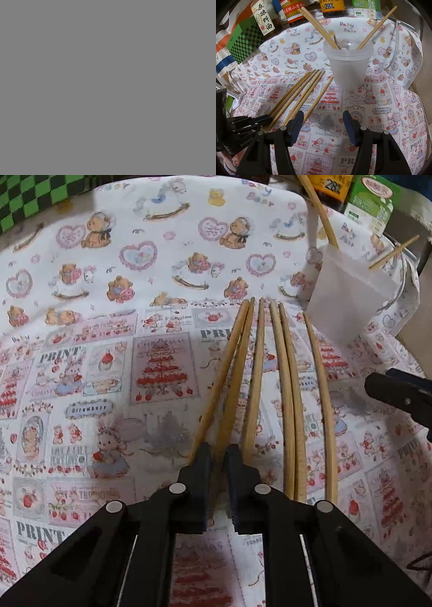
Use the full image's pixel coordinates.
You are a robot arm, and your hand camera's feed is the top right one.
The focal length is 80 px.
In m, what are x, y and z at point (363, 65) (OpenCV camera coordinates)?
(0.067, -0.039, 0.126)

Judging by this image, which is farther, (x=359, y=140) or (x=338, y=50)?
(x=338, y=50)

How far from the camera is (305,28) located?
15.3 cm

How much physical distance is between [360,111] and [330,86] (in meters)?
0.093

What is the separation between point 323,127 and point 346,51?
5.36 inches

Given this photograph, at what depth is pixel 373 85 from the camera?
17.8 centimetres

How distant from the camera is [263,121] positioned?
0.140 m

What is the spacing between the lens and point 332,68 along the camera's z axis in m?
0.160

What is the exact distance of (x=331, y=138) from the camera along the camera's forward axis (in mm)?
125

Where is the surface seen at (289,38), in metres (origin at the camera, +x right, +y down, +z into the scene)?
(-0.088, -0.129, 0.175)

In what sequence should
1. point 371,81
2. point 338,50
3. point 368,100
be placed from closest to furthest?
point 338,50 < point 368,100 < point 371,81

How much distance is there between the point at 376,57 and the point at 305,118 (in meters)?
0.242

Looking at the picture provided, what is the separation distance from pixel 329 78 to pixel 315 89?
0.048 meters

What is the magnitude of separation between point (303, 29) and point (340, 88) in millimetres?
169

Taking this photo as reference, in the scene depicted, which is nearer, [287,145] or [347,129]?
[287,145]

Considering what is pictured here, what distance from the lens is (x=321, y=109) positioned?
167mm

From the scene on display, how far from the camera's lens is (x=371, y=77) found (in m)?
0.193

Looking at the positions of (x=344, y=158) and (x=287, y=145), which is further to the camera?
(x=344, y=158)

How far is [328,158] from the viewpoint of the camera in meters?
0.102

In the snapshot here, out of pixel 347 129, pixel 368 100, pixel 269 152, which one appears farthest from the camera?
pixel 368 100

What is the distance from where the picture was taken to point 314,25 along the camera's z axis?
0.456ft

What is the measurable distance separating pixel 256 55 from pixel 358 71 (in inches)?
12.97

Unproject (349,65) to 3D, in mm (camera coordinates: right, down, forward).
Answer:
(41, -35, 124)
